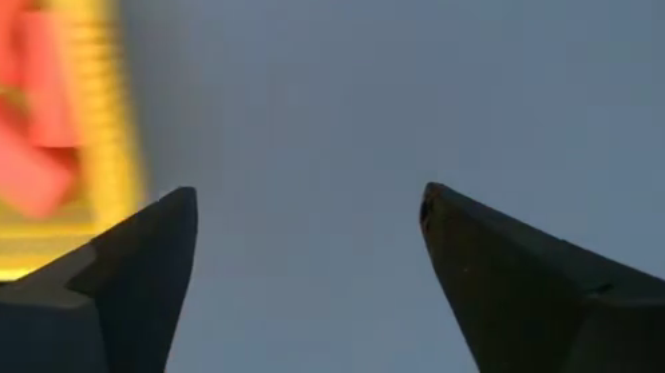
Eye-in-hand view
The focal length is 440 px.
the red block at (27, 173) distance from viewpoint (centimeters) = 21.0
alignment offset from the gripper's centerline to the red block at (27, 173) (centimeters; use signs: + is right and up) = [-12.9, -3.3]
